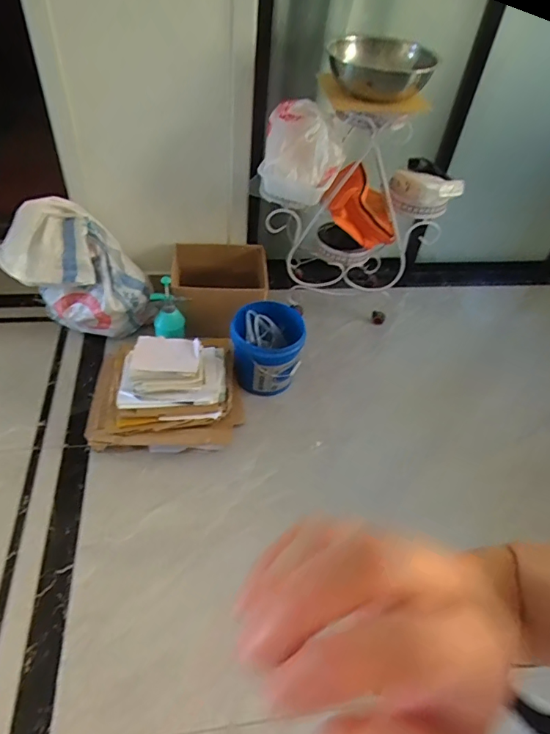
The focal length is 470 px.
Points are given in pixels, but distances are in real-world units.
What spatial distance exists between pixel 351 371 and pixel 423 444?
0.48 metres

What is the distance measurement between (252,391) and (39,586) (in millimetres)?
878

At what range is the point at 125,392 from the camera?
1.52m

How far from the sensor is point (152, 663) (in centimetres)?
110.6

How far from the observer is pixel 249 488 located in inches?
59.84

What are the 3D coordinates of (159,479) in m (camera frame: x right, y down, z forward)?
(-0.354, 0.345, 1.442)

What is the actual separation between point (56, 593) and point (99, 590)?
12.4 cm

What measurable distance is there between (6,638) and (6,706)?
14.1 cm

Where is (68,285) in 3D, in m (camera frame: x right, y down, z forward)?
(-0.727, -0.288, 1.657)

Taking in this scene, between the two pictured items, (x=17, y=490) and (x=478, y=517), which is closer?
(x=17, y=490)

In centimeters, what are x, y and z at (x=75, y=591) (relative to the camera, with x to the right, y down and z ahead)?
(-51.9, 58.6, 122.8)

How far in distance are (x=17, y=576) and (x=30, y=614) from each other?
0.12m

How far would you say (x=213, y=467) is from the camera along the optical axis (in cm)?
150.8

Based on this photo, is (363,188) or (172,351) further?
(363,188)

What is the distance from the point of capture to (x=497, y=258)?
7.865 feet

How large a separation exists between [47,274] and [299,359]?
36.76 inches

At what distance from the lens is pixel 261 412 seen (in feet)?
5.47

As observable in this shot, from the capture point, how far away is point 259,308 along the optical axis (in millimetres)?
1724

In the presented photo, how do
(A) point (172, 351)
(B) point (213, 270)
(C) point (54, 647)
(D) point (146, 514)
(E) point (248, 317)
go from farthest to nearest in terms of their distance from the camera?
(B) point (213, 270) > (E) point (248, 317) > (A) point (172, 351) > (D) point (146, 514) > (C) point (54, 647)

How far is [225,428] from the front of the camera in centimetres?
157.1

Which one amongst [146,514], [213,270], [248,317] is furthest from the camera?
[213,270]

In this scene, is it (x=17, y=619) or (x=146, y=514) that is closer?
(x=17, y=619)

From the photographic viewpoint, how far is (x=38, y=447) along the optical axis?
5.023ft
